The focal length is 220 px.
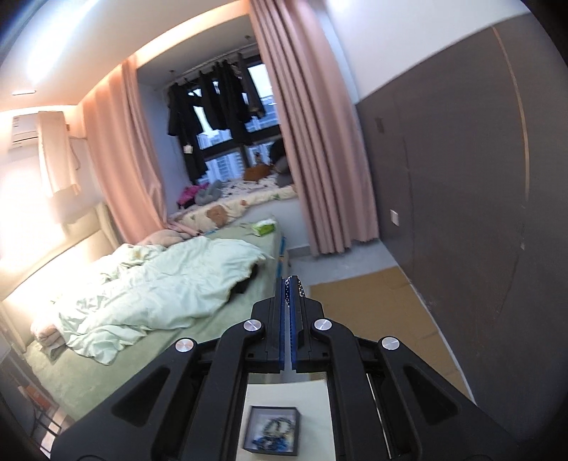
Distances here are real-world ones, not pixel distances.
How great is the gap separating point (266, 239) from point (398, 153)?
3.205 ft

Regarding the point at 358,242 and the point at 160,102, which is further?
the point at 160,102

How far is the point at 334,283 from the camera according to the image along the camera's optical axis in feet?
4.981

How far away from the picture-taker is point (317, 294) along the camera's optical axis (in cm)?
146.5

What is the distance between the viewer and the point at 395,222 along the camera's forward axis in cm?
137.2

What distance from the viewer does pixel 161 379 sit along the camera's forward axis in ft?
0.169

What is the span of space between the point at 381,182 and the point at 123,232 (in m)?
2.588

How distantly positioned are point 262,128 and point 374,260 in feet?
6.545

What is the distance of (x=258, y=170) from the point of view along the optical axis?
2428mm

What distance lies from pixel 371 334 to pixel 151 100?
125.35 inches

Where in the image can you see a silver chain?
(301, 289)

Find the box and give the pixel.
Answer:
(272, 434)

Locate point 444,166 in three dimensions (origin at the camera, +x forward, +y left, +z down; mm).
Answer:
(659, -621, -238)

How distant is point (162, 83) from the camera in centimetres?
200.5

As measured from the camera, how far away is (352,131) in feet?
4.926

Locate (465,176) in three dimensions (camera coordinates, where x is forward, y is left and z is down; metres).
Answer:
(0.540, -0.618, -0.173)

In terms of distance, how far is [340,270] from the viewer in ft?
5.405

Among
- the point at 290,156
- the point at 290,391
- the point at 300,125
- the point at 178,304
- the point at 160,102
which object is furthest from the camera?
the point at 160,102

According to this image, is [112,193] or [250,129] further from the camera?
[250,129]
